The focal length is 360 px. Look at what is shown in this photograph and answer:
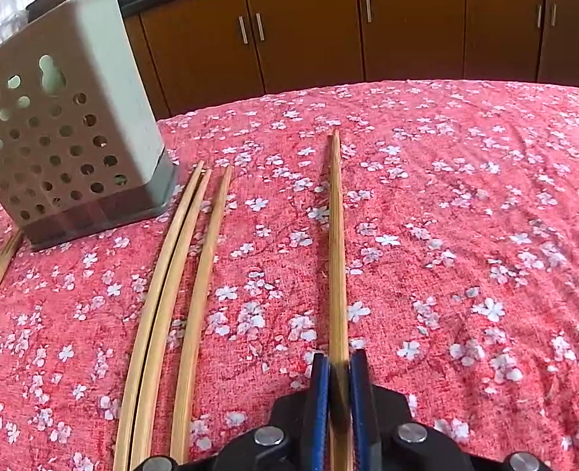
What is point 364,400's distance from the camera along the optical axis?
8.7cm

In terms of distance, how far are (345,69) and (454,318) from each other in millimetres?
1329

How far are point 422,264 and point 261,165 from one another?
0.425 ft

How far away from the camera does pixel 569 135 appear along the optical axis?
22.1 centimetres

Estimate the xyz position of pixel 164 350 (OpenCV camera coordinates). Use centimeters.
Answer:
(-5.5, 4.8, 14.6)

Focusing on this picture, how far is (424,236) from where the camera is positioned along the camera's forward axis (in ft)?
0.55

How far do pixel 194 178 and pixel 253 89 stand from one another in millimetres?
1190

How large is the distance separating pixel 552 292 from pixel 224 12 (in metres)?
1.30

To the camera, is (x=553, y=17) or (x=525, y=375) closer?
(x=525, y=375)

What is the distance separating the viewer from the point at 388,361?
0.12m

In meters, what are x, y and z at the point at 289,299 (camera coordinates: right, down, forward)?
(0.000, 0.027, 0.154)

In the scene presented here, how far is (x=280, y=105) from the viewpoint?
308 mm

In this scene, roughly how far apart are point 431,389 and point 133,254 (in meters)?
0.17

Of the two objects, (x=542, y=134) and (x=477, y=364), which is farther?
(x=542, y=134)

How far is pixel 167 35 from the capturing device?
3.667 ft

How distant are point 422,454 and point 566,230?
6.16 inches

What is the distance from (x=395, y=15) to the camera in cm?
111.6

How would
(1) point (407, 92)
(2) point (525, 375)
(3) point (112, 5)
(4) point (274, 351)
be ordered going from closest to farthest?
(2) point (525, 375), (4) point (274, 351), (3) point (112, 5), (1) point (407, 92)

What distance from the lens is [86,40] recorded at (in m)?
0.14

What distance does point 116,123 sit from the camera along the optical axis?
179mm

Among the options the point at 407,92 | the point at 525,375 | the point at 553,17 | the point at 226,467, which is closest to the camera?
the point at 226,467

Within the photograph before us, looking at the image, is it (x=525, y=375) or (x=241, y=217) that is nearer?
(x=525, y=375)

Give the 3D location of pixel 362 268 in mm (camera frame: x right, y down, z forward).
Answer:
(33, 14, 159)
